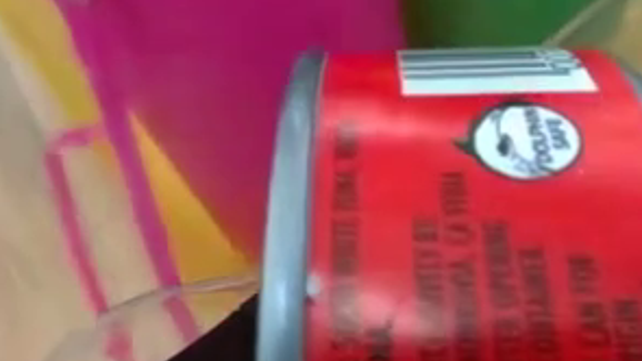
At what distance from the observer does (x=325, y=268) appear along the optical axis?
0.200 ft

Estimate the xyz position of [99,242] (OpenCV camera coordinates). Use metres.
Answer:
(-0.076, 0.021, 0.253)

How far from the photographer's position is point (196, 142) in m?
0.154

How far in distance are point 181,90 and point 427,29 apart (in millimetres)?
77

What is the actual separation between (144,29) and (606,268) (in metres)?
0.094

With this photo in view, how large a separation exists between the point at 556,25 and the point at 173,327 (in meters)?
0.145

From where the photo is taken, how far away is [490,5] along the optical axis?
172mm

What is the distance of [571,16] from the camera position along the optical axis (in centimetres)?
17.6

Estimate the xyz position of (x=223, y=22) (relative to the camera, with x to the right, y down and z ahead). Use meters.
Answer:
(-0.018, -0.029, 0.130)

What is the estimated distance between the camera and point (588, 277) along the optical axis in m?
0.058

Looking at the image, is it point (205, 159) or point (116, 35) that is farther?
point (205, 159)

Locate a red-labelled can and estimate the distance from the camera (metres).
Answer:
(508, 279), 0.058 metres

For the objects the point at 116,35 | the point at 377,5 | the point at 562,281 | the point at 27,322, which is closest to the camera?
the point at 562,281

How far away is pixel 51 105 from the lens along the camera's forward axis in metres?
0.294

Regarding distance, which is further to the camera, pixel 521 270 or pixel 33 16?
pixel 33 16

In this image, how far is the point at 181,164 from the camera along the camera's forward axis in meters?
0.167

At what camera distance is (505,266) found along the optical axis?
5.9 centimetres
